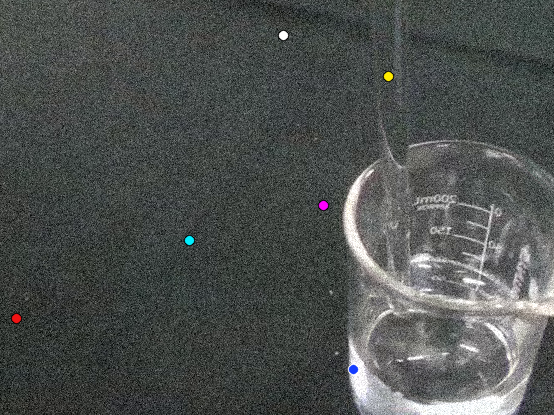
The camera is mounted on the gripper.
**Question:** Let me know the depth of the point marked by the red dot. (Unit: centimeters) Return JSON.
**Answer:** {"result_cm": 33.3}

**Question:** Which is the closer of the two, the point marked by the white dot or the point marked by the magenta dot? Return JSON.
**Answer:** {"result": "point marked by the magenta dot"}

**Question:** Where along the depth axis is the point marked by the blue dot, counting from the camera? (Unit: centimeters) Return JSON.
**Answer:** {"result_cm": 27.6}

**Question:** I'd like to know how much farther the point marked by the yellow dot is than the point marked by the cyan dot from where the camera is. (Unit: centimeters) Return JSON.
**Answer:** {"result_cm": 7.1}

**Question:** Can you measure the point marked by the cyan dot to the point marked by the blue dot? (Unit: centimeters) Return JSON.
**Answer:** {"result_cm": 11.3}

